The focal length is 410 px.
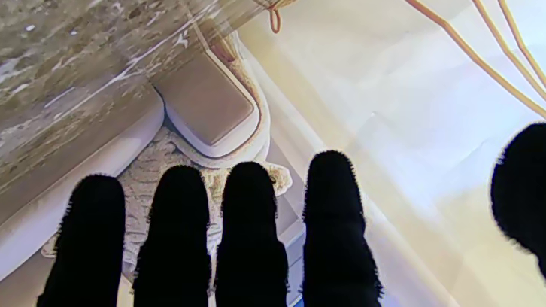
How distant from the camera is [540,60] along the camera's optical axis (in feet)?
2.121

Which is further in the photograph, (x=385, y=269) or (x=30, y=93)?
(x=385, y=269)

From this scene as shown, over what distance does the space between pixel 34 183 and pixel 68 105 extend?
22.1 cm

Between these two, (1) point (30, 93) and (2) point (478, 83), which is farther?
(2) point (478, 83)

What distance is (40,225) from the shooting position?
0.485 m

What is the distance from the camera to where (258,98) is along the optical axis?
0.534m

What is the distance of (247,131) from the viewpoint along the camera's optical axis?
0.521 metres

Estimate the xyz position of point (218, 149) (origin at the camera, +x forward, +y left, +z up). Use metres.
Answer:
(0.515, 0.070, 0.005)

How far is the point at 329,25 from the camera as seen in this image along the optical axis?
57.3 cm

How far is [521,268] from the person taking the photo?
0.560 m

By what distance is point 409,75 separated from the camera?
22.83 inches

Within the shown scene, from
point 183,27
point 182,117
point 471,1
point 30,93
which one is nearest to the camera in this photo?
point 30,93

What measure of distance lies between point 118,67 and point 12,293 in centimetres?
35.7

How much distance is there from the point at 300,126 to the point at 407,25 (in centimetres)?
21.0

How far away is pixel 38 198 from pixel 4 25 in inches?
15.45

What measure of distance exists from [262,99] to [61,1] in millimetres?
378

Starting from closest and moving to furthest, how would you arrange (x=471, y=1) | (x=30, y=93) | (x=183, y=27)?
1. (x=30, y=93)
2. (x=183, y=27)
3. (x=471, y=1)

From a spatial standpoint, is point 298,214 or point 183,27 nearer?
point 183,27

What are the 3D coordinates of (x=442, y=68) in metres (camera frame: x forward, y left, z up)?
(0.592, -0.228, 0.115)

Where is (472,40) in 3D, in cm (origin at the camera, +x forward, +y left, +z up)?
(61.2, -27.5, 15.6)

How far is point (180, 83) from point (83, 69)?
10.32 inches

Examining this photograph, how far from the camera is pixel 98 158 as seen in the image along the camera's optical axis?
48.5cm

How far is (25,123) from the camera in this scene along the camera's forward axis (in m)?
0.275
